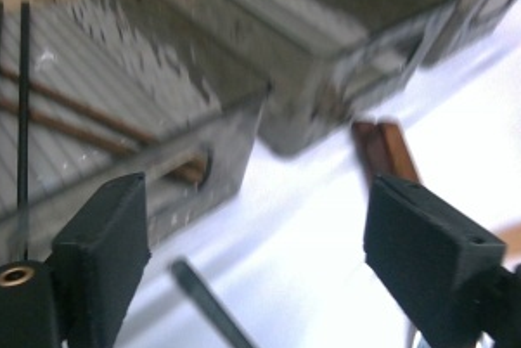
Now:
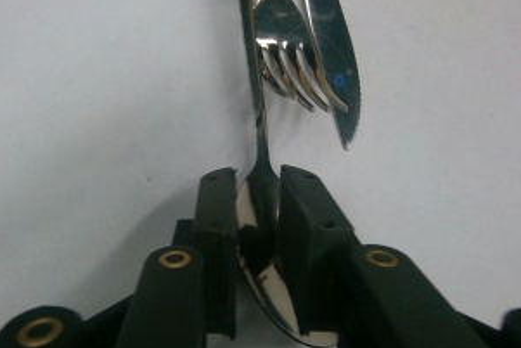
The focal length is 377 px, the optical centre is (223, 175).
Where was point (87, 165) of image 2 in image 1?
out of view
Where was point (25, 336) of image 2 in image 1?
on the gripper
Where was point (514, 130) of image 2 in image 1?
out of view
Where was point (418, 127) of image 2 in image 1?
out of view
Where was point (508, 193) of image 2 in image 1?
out of view
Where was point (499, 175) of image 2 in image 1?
out of view
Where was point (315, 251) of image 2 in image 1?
on the gripper
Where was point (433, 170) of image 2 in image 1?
out of view
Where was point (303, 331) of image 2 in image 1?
on the gripper
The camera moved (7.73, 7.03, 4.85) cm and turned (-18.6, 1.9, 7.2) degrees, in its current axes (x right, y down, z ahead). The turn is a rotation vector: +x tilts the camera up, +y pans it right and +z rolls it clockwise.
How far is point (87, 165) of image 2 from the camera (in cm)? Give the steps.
Same point in image 1: out of view, so can't triangulate
Estimated depth ≈ 11.8 cm
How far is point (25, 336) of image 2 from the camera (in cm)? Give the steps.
Same point in image 1: it moves with the camera, so can't triangulate
Estimated depth ≈ 5.5 cm
